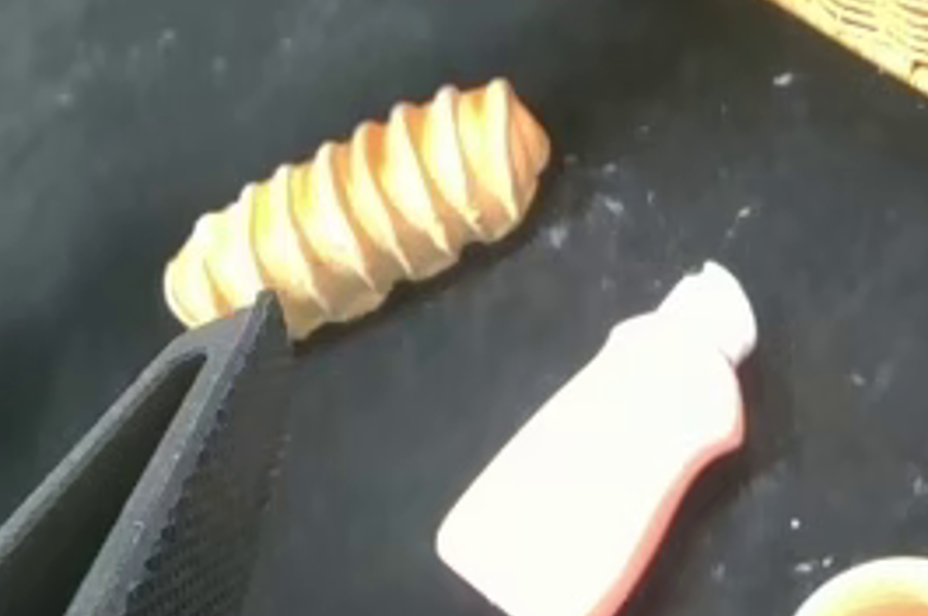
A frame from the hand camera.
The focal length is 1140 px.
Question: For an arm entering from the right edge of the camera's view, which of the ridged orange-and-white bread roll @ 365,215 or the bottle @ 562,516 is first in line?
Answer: The bottle.

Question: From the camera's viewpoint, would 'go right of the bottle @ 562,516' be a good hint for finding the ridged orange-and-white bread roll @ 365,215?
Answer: No.

